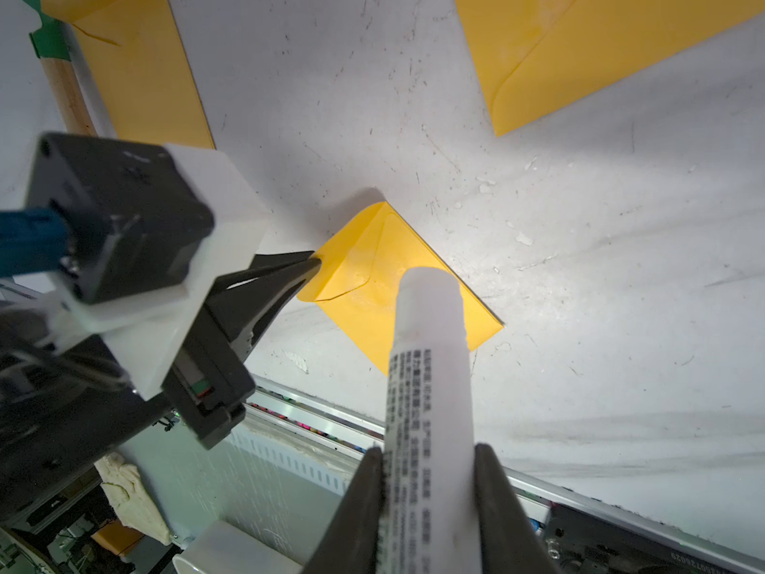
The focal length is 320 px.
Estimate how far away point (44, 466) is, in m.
0.12
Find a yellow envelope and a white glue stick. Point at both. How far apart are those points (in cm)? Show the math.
Yellow envelope: pixel (551, 50), depth ~ 15.1 cm
White glue stick: pixel (429, 517), depth ~ 7.0 cm
Gap in the image plane ~ 15.9 cm
Depth gap = 15.1 - 7.0 = 8.1 cm
Distance = sqrt(gap in the image plane**2 + depth gap**2) = sqrt(15.9**2 + 8.1**2) = 17.8 cm
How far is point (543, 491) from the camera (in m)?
0.28
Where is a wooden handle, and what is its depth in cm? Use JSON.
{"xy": [60, 70], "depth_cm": 25.2}
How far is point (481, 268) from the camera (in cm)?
20.6
